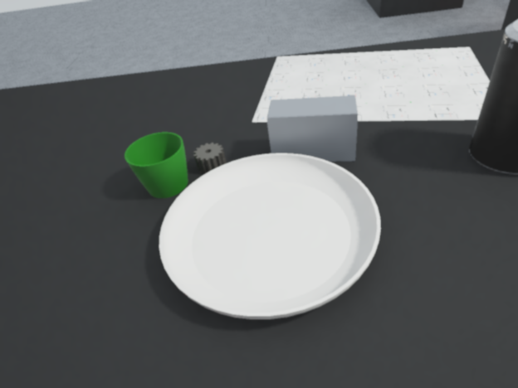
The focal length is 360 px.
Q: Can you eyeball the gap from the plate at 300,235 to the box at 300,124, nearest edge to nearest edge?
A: 12mm
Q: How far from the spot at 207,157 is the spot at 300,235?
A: 138mm
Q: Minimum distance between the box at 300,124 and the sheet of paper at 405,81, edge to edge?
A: 44mm
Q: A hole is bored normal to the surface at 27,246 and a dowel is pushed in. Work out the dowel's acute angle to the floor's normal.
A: 0°
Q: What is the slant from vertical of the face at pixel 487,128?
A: 0°
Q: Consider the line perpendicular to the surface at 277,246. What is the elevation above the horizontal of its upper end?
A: 90°
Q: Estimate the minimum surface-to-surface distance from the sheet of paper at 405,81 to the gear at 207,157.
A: 80mm
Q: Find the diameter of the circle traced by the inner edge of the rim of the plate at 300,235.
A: 177mm
